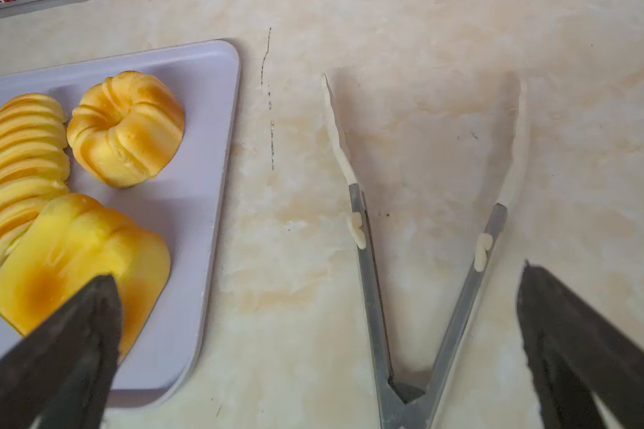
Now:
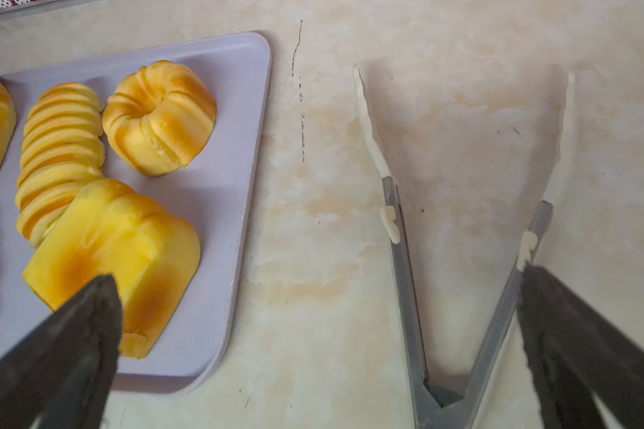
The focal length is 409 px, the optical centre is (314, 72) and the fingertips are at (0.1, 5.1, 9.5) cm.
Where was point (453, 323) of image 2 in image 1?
[416, 322]
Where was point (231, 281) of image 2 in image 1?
[202, 292]
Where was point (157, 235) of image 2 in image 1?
[125, 250]
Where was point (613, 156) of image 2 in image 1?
[562, 158]
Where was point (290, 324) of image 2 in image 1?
[261, 332]
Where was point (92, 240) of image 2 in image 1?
[58, 257]
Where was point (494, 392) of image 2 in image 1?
[454, 385]
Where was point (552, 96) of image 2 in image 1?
[507, 102]
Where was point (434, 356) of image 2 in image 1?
[399, 355]
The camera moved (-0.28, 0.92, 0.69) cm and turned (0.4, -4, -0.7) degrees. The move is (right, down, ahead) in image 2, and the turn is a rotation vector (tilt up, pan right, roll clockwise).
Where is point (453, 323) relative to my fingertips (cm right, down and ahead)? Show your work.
In image 1: (416, 322)
Lens distortion: small
Corrected for the turn = (416, 322) rotated by (-0.4, 4, 0.7) degrees = (444, 332)
Shift in x = 444 - 453 = -9 px, too small to triangulate
Estimated depth ≈ 23.1 cm
Right of the camera ≈ 7.9 cm
Down from the camera ≈ 13.3 cm
From the fingertips = (right, down, depth) - fingertips = (7.9, 13.3, 23.1) - (0.1, 5.1, 9.5) = (7.8, 8.2, 13.6) cm
Between the fingers? no
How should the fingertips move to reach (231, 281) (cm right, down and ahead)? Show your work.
In image 1: (202, 292)
Lens distortion: small, but non-square pixels can throw off triangulation
Estimated depth ≈ 27.0 cm
Right of the camera ≈ -5.5 cm
Down from the camera ≈ 12.9 cm
From the fingertips = (right, down, depth) - fingertips = (-5.5, 12.9, 27.0) - (0.1, 5.1, 9.5) = (-5.6, 7.8, 17.5) cm
Between the fingers? no
